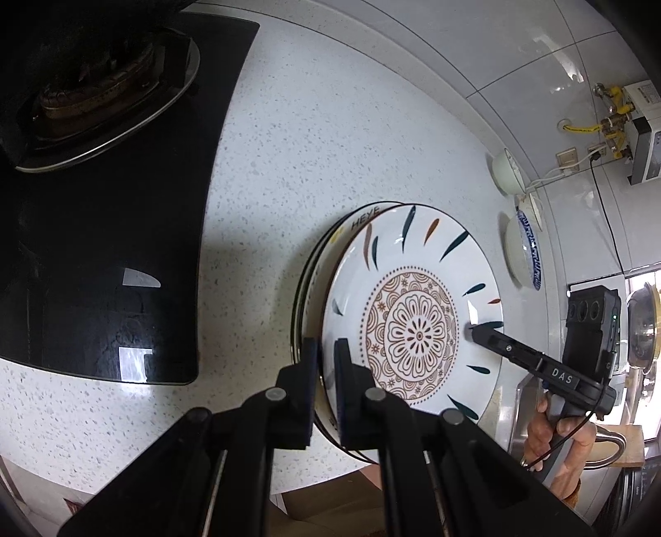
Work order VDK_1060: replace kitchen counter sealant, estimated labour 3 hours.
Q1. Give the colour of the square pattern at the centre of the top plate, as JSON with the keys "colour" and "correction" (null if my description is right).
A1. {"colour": "brown", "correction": "The pattern at the centre of the plate is round, not square."}

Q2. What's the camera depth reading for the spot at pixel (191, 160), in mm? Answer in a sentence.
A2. In this image, the depth of the spot at pixel (191, 160) is roughly 150mm.

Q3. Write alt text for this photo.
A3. A black gripper reaches toward a stack of patterned plates on a speckled white kitchen counter beside a black stove, while a hand holds another device at the right.

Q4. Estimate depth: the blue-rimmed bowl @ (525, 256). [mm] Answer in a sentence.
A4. The z-distance from the camera to the blue-rimmed bowl @ (525, 256) is 362mm.

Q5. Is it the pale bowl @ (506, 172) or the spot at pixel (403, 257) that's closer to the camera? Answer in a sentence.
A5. In this photo, of the pale bowl @ (506, 172) and the spot at pixel (403, 257), the one closer to the camera is the spot at pixel (403, 257).

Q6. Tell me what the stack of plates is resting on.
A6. The speckled white countertop

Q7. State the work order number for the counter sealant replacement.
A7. The work order number is VDK_1060.

